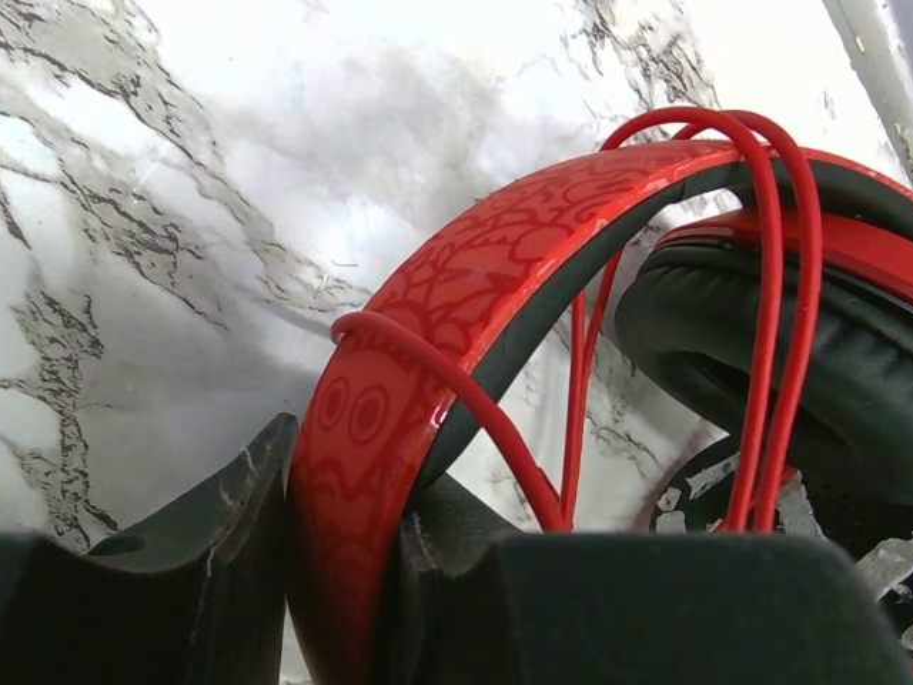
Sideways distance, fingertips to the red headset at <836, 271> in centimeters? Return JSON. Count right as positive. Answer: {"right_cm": 10.7}
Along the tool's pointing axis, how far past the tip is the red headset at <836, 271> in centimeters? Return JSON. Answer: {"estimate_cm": 1.4}
